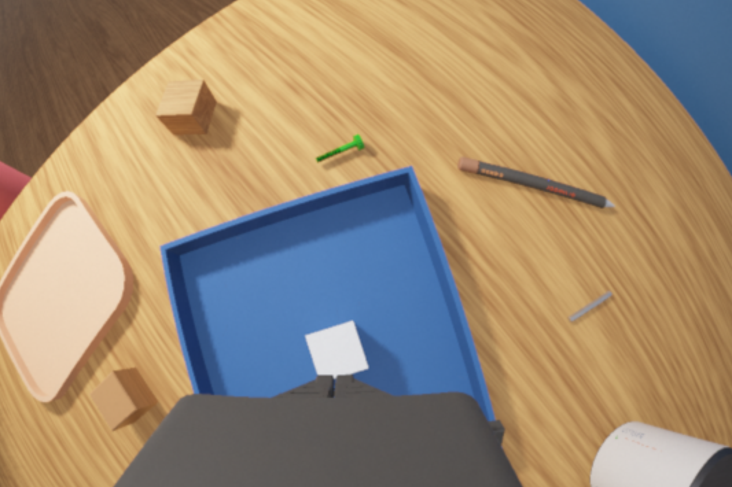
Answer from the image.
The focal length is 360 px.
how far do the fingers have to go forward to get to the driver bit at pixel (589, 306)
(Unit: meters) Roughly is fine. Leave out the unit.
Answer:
0.09
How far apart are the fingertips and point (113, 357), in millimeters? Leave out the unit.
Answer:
205
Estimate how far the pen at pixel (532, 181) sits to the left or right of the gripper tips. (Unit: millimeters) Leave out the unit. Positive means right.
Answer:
141
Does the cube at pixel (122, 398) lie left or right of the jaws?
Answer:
left
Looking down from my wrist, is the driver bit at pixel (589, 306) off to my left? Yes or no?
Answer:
no
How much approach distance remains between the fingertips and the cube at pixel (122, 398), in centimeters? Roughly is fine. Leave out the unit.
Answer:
5
